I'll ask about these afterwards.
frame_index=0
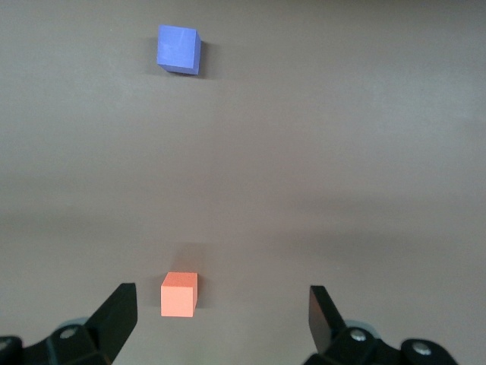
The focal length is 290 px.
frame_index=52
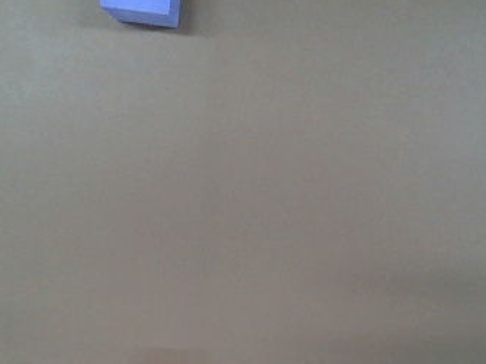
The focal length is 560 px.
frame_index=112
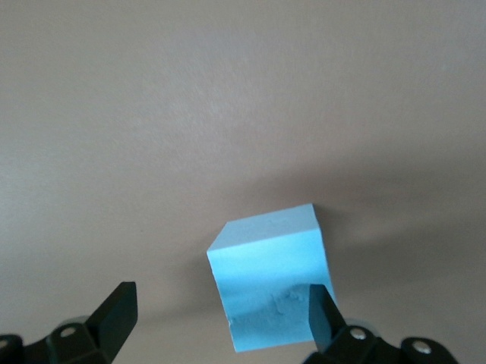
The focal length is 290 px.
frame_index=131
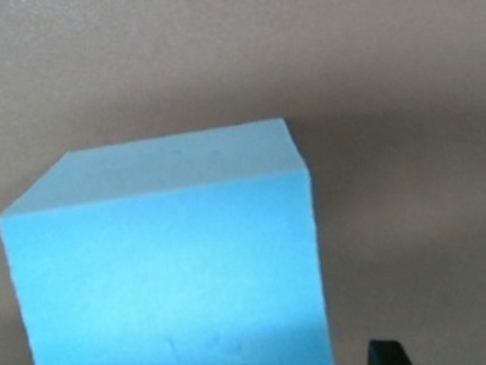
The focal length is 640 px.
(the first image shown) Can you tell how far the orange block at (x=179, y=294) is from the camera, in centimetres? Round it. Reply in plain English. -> The orange block at (x=179, y=294) appears at a camera distance of 56 cm.
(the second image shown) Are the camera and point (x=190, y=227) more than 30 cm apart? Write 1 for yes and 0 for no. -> 1
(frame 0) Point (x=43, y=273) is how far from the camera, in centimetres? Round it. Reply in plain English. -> From where the picture was taken, point (x=43, y=273) is about 60 cm away.
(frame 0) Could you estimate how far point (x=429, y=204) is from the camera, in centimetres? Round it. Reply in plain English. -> The picture puts point (x=429, y=204) at a depth of 59 cm.
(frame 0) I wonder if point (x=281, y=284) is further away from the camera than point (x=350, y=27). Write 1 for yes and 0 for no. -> 1
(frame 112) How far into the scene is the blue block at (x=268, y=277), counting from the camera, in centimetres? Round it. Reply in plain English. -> The blue block at (x=268, y=277) is at a depth of 15 cm.
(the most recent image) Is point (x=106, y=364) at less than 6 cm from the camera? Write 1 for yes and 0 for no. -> 0
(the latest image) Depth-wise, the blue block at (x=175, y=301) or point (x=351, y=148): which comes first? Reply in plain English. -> Looking at the blue block at (x=175, y=301) and point (x=351, y=148), what sits nearer the lens is the blue block at (x=175, y=301).
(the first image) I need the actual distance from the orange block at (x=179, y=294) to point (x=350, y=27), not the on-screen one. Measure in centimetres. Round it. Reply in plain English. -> In the real scene, the orange block at (x=179, y=294) and point (x=350, y=27) are separated by 59 cm, point to point.
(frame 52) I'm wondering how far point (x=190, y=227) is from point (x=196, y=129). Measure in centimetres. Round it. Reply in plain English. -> In the real scene, point (x=196, y=129) and point (x=190, y=227) are separated by 10 cm, point to point.
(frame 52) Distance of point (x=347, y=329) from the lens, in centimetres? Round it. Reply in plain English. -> The distance between the lens and point (x=347, y=329) is 58 cm.
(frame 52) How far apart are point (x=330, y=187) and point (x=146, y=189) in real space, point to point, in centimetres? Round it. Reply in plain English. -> The Euclidean distance from point (x=330, y=187) to point (x=146, y=189) measures 18 cm.
